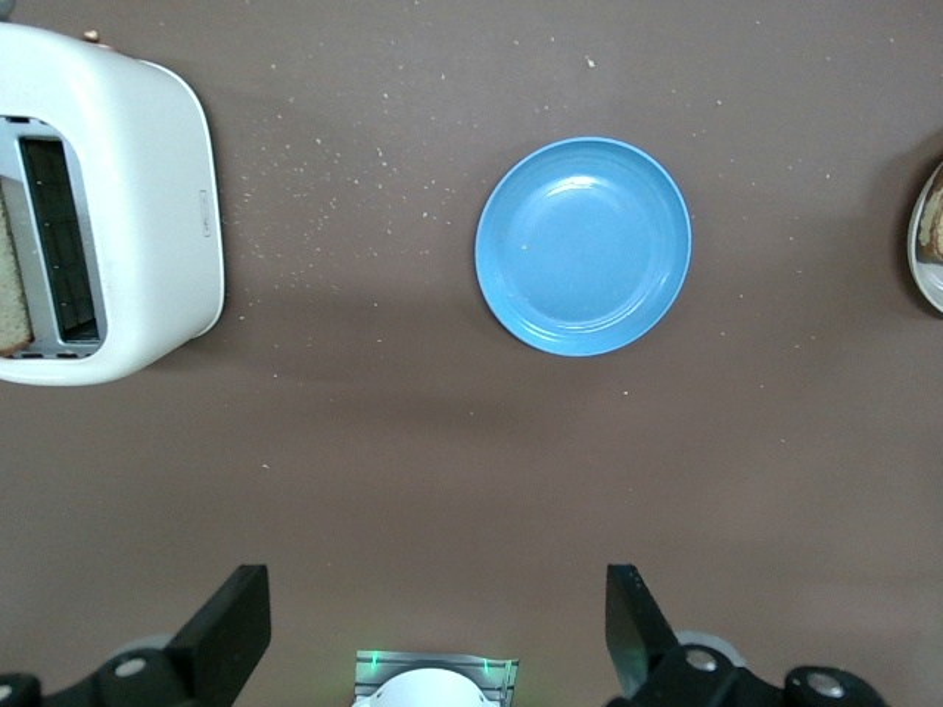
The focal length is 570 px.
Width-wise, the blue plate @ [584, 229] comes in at 7.7 in.
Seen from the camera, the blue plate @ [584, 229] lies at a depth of 20.8 in.
